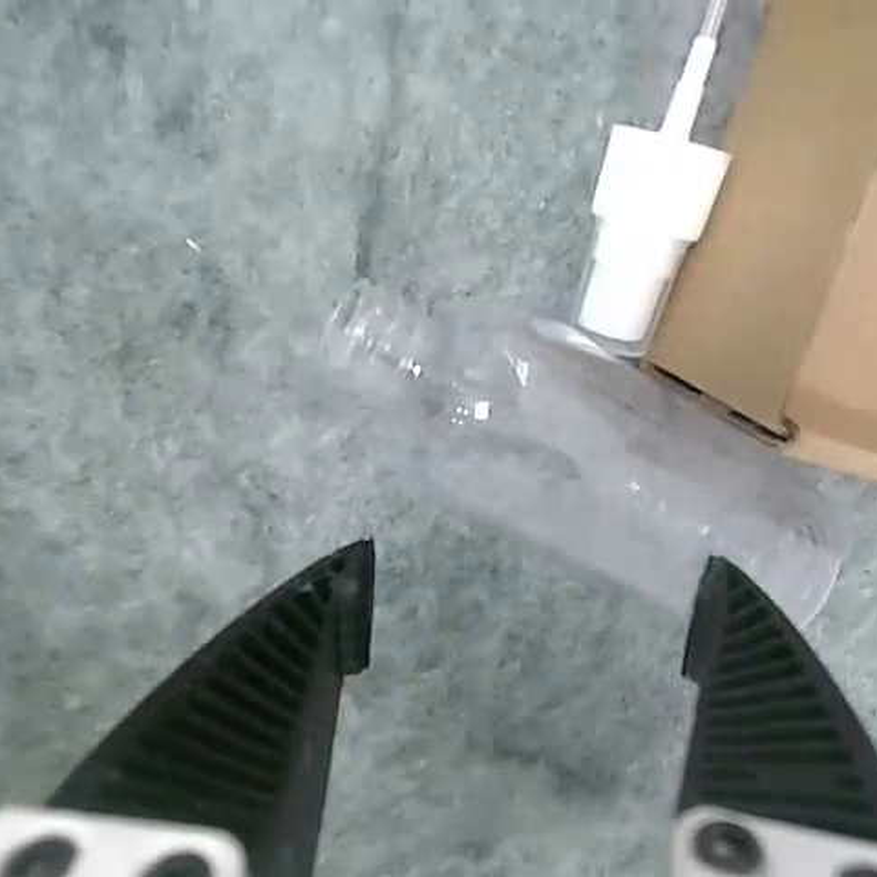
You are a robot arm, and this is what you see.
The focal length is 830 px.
> Project the centers of the bottle at <561, 443> and the grey felt onto the image's horizontal axis. Which end of the resulting interval, right or left, comes from the grey felt?
Left
> After mirroring the image horizontally, which of the two has the smaller x coordinate, the grey felt or the bottle at <561, 443>?
The bottle
